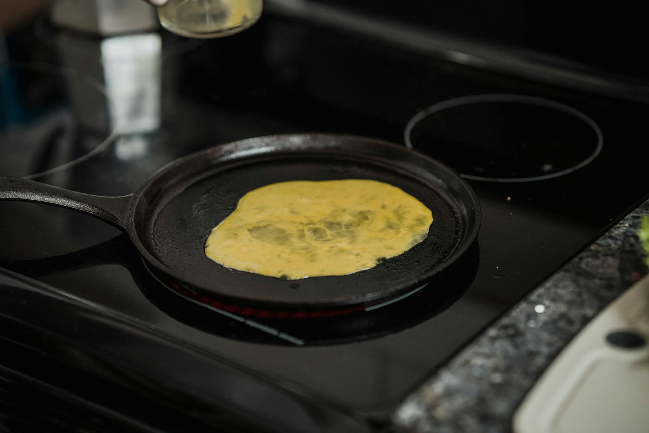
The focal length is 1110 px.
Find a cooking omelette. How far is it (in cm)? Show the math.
Position in the image: (318, 228)
Endpoints: (205, 243), (431, 216)
Apparent size = √((431 − 205)² + (243 − 216)²) = 228 px
Real size ≈ 16.8 cm
Depth = focal length × real size ÷ apparent size = 1110 × 16.8 ÷ 228 = 81.8 cm
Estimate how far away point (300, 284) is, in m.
0.763
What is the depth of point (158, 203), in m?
0.855
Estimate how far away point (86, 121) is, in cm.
102.7
